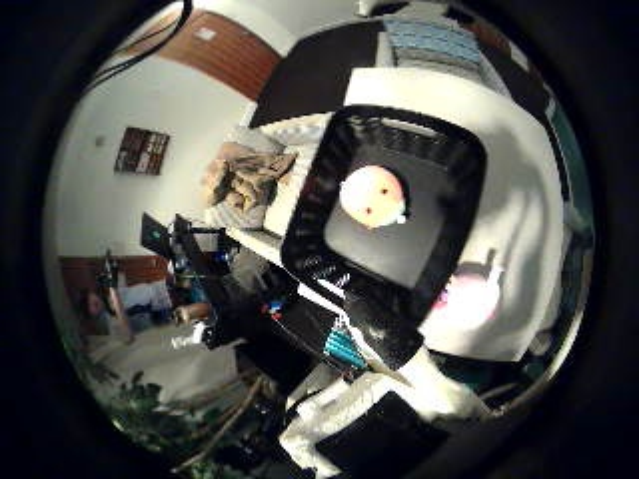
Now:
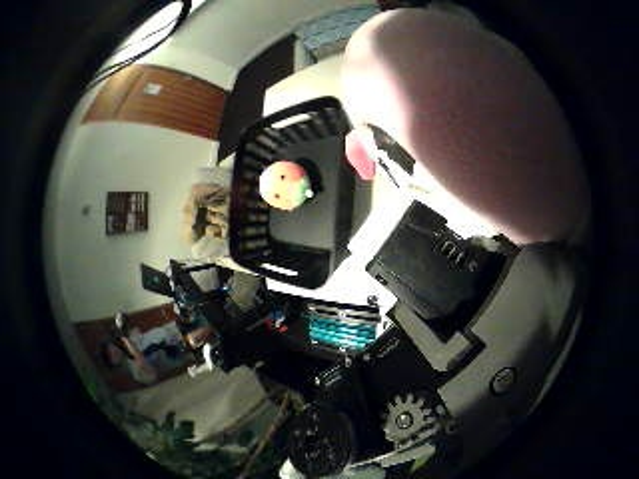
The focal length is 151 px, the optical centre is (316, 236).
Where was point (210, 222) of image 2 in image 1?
[234, 189]
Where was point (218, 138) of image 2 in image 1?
[257, 100]
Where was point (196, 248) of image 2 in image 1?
[210, 212]
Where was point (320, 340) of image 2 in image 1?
[334, 353]
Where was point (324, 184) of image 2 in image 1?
[412, 210]
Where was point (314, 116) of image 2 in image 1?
[440, 138]
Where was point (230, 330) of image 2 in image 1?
[230, 313]
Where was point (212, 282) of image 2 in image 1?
[211, 246]
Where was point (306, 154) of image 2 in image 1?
[398, 166]
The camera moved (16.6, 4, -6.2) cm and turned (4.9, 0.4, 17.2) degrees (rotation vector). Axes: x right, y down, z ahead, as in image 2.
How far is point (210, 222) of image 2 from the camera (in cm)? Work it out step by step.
Same point in image 1: (234, 189)
Lens distortion: too large to triangulate
Depth ≈ 85.4 cm
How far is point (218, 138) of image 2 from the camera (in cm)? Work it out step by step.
Same point in image 1: (257, 100)
Lens distortion: too large to triangulate
Depth ≈ 213.9 cm
